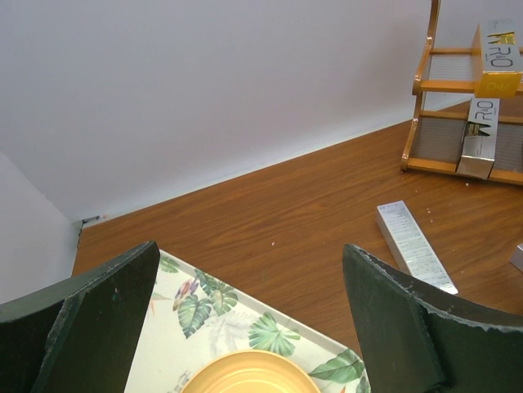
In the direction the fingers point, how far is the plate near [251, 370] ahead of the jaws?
25 millimeters
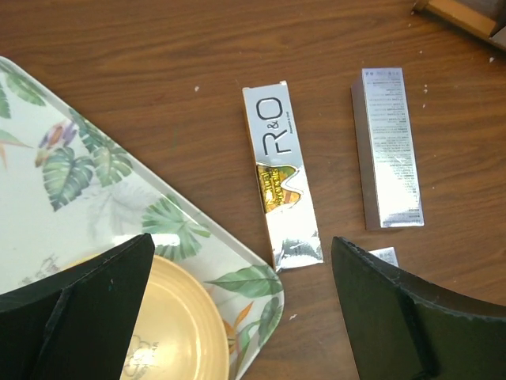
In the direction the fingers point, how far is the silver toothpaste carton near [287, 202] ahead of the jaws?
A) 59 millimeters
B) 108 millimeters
B
